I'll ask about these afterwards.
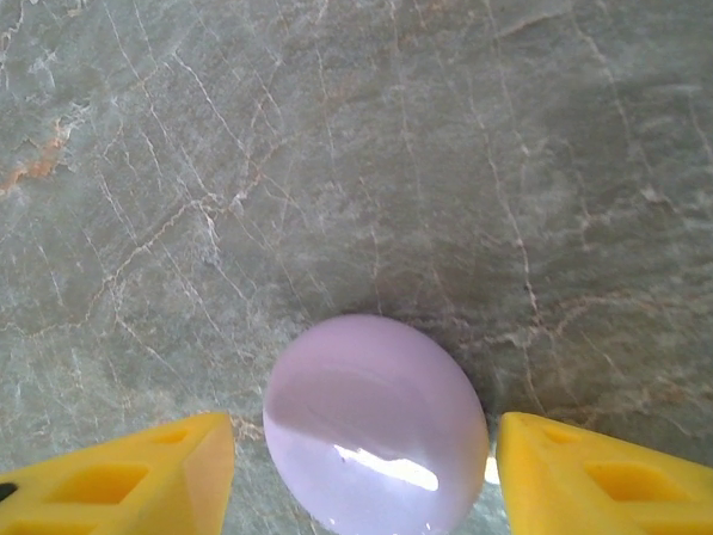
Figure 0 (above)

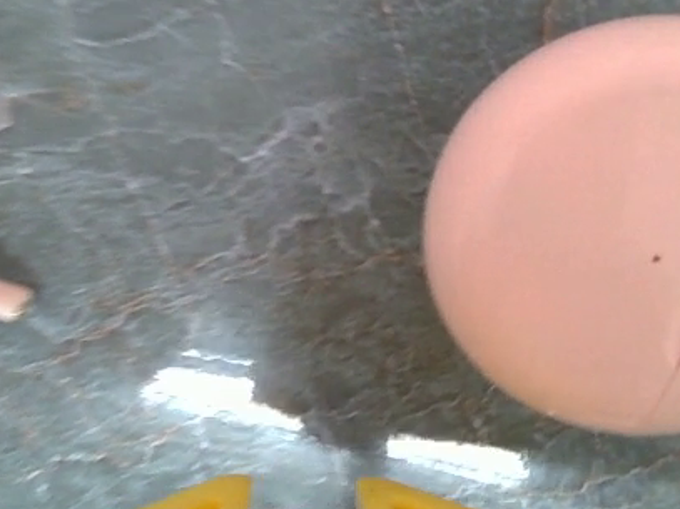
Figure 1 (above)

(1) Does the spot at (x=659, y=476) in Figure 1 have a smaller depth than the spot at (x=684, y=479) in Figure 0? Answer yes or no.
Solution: No
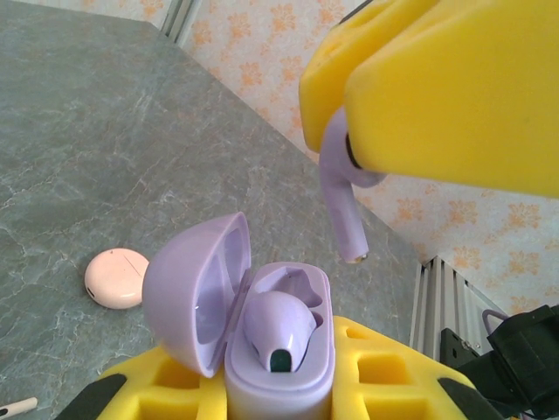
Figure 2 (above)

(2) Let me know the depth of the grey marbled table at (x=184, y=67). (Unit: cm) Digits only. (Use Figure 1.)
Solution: 9.4
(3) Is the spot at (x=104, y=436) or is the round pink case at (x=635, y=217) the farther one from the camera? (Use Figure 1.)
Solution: spot at (x=104, y=436)
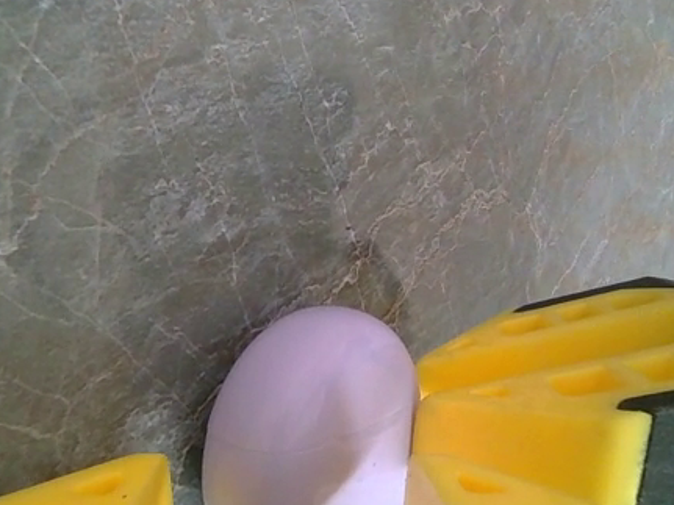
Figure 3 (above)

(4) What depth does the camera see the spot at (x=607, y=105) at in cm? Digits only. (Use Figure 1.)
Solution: 6.9
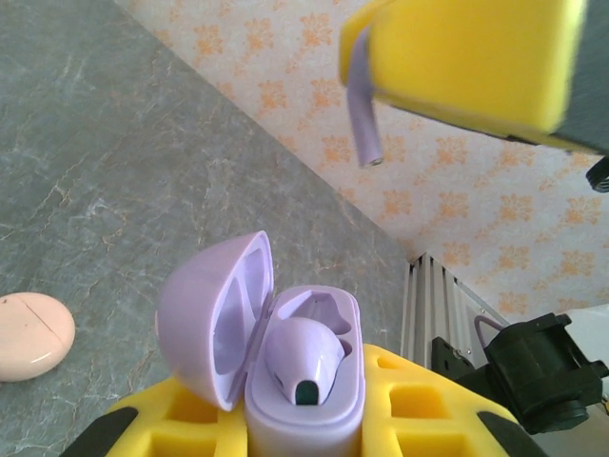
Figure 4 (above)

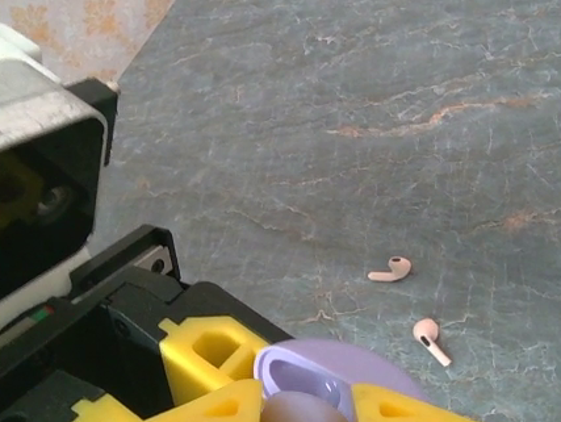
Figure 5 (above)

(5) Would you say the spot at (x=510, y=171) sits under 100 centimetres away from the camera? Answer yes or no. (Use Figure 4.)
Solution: Yes
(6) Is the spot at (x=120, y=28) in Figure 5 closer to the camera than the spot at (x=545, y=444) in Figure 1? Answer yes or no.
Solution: No
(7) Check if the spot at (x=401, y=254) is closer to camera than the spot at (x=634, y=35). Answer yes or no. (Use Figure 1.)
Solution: No
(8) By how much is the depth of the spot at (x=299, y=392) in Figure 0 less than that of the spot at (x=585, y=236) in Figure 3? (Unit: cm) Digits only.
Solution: 14.4
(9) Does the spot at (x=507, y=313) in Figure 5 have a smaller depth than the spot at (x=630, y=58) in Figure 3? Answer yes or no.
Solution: No
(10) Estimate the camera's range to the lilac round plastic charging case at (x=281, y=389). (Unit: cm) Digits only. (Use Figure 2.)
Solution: 5.5
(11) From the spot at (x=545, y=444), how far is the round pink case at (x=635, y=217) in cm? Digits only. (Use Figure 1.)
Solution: 4.6
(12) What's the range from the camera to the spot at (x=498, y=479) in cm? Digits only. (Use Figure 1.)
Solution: 10.5
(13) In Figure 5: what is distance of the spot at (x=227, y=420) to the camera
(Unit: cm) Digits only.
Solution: 7.5
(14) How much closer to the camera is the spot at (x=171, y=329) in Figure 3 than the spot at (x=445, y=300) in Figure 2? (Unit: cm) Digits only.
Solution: 47.2
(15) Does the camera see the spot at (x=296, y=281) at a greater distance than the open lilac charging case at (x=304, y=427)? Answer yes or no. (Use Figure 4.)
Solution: Yes
